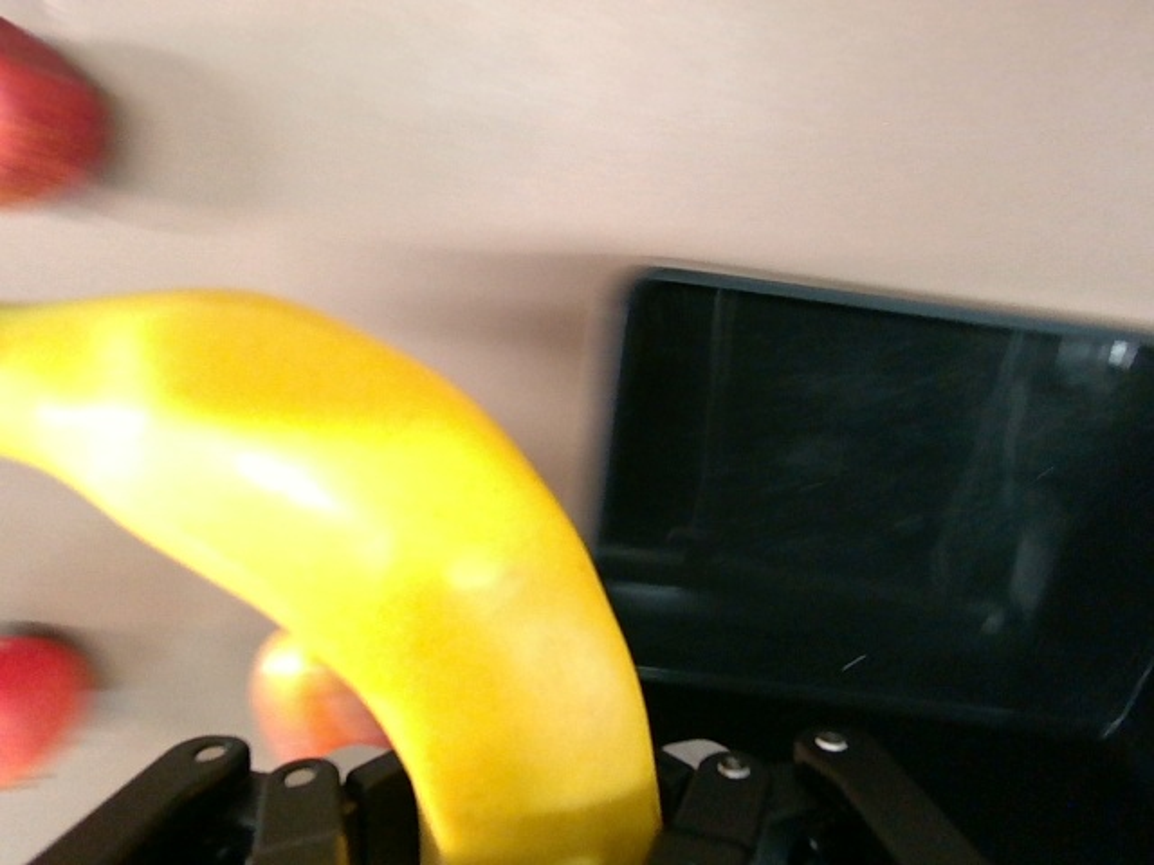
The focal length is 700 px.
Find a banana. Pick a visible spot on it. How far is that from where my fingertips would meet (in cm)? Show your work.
Where the fingertips would meet: pixel (538, 704), depth ≈ 16.4 cm
Banana: pixel (363, 543), depth ≈ 8.5 cm
Forward = object depth − fingertip depth = 8.5 − 16.4 = -7.9 cm
Right of the fingertips ≈ -1.6 cm
Down from the fingertips ≈ -5.0 cm
Distance = √(forward² + right² + down²) = √((-7.9)² + (-1.6)² + (-5.0)²) = 9.5 cm
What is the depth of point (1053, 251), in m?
0.29
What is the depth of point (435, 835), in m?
0.10
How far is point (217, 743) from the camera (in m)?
0.12
